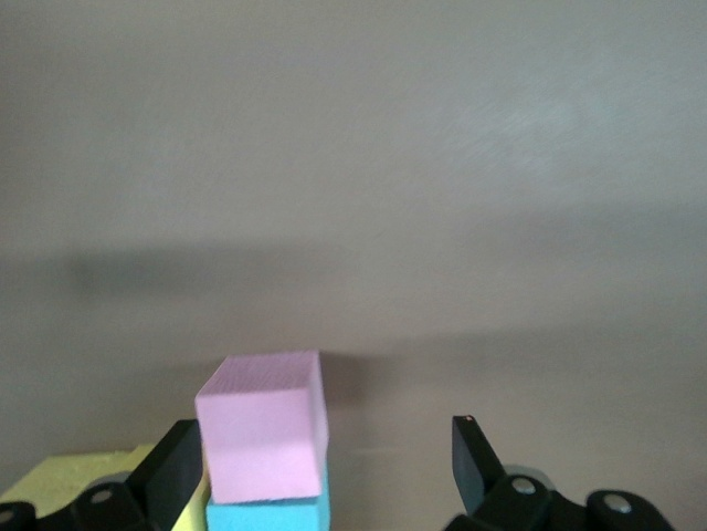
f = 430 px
Operator: distance camera point (266, 478)
I need it in metres. Leave out the unit.
Robot: 0.226
Operator: Estimate how far from the lens point (34, 136) is. I need it in metres. Leave out the unit.
Robot: 0.257
Operator: Point (509, 122) to point (34, 136), how far (metres)? Leave out the unit.
Robot: 0.287
Operator: distance from camera to point (687, 308) (metres)? Leave out the unit.
Robot: 0.275
